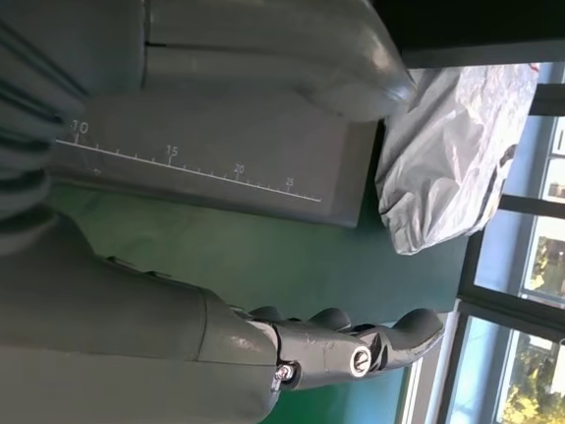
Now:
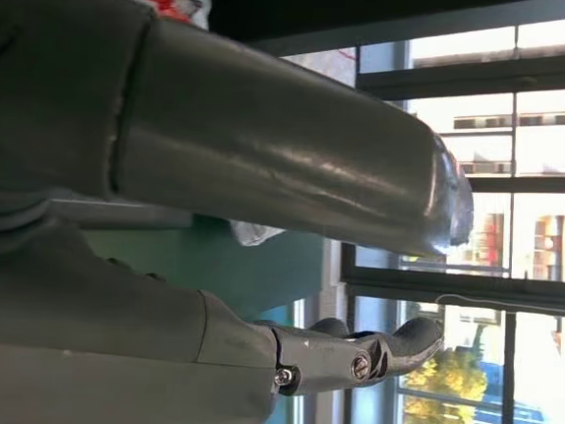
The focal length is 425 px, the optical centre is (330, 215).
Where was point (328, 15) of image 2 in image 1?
[554, 27]
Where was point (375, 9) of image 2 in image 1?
out of view
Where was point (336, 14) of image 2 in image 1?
[564, 26]
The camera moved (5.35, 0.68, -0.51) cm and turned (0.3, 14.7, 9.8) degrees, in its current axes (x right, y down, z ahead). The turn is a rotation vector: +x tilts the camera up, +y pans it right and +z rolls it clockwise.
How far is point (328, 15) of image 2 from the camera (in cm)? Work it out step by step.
In image 1: (554, 27)
Lens distortion: small
With the camera's turn undone = (554, 27) rotated by (-0.3, -14.7, -9.8) degrees = (398, 22)
Disparity in x = 398 − 328 = 70 px
Pixels from centre = 398 − 330 = 68 px
Depth = (focal length × move right − pixels from centre × move ahead) / disparity = (425 × 5.35 − 68 × (-0.51)) / 70 = (2273.75 − (-34.68)) / 70 = 2308.43 / 70 = 33.0 cm
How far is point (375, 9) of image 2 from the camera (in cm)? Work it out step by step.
In image 1: out of view, so can't triangulate
Depth ≈ 30.6 cm
